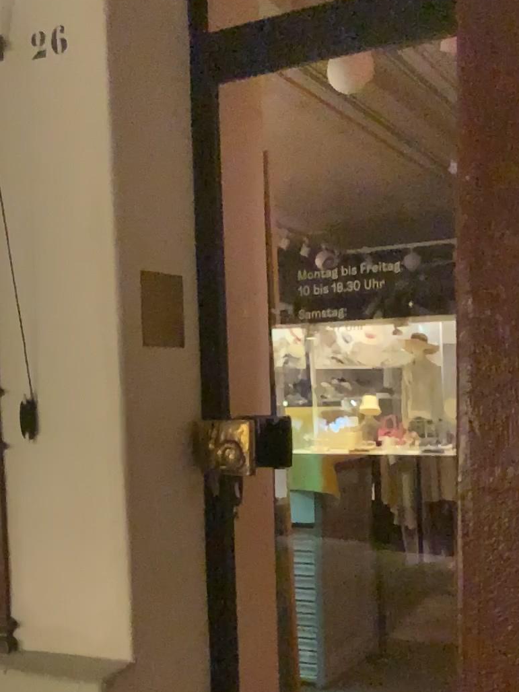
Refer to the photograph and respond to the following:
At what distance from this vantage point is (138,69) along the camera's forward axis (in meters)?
2.93

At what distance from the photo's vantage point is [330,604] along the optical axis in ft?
15.4

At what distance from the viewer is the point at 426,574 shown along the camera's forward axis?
4.90m

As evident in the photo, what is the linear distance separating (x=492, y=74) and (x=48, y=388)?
139 cm

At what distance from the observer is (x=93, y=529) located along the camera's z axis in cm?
284

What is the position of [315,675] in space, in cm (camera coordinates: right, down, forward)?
(22, 128, 415)

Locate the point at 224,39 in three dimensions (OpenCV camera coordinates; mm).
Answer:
(-100, -850, 3076)

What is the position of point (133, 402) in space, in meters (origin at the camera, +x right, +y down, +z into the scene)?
(-0.33, 0.15, 2.85)

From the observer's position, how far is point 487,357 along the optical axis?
2.20 metres

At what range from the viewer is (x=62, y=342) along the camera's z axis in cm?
288

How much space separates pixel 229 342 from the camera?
3.19m

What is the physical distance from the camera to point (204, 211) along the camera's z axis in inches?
123

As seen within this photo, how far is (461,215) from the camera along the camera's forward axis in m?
2.25
